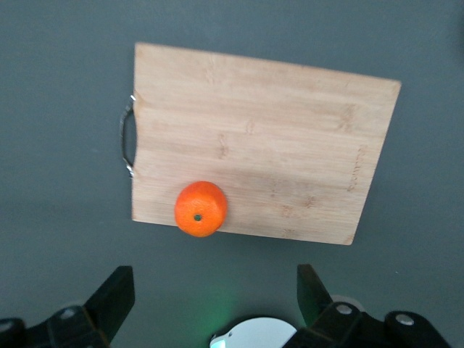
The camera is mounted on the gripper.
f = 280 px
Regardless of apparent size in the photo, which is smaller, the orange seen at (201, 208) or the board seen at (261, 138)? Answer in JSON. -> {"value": "orange"}
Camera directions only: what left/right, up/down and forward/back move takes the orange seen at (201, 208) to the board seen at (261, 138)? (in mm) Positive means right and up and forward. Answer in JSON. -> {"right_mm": 77, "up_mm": 90, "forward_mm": 22}
